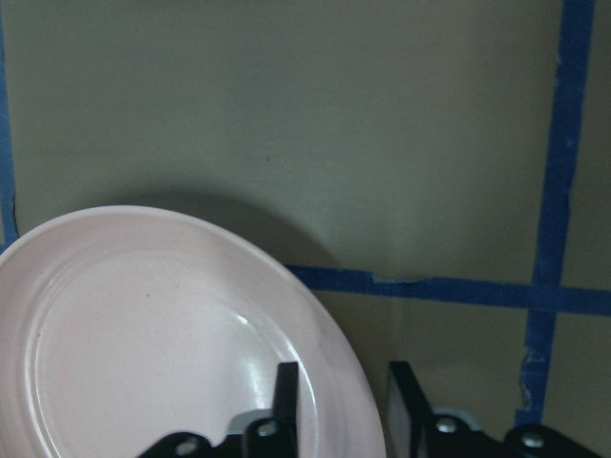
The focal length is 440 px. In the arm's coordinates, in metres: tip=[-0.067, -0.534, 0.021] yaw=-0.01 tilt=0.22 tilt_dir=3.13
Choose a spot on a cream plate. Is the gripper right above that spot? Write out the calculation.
Cream plate: pixel (149, 324)
Going straight down, the gripper lands at: (348, 371)
Offset right in the image ~ -0.094 m
Offset up in the image ~ 0.011 m
Image right, in the arm's axes = (cos(yaw), sin(yaw)) = (cos(-0.01), sin(-0.01)) = (1.000, -0.010)
Image up, in the arm's axes = (-sin(yaw), cos(yaw)) = (0.010, 1.000)
Move = offset right * image right + offset up * image up = -0.094 * (1.000, -0.010) + 0.011 * (0.010, 1.000) = (-0.094, 0.012) m
New position = tip + move = (-0.067, -0.534) + (-0.094, 0.012) = (-0.161, -0.522) m
Distance to move = sqrt((-0.094)**2 + 0.012**2) = 0.095 m
Lined up (within 0.02 m)? 0.095 >= 0.02, so no
